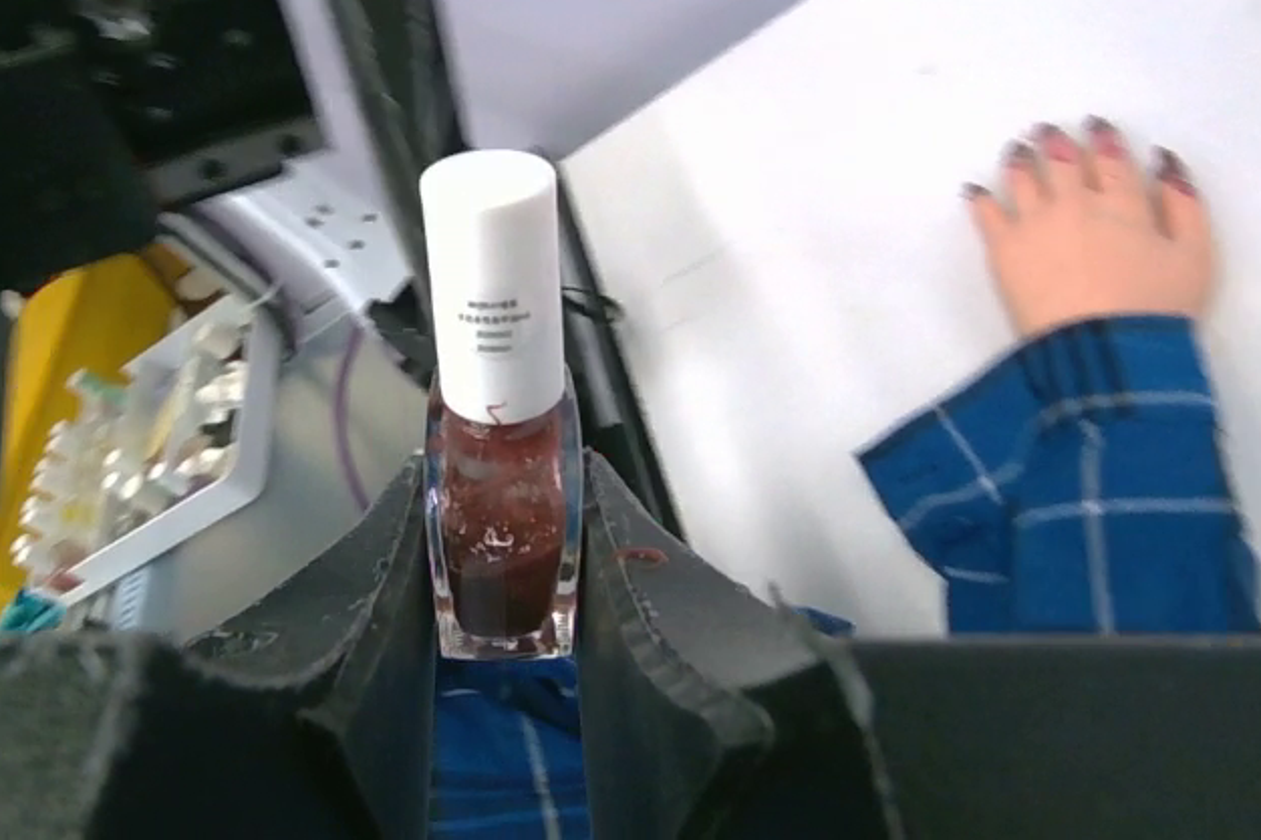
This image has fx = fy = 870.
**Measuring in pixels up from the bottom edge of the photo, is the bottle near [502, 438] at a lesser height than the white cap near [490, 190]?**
yes

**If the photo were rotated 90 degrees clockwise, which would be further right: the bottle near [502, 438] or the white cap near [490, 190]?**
the white cap

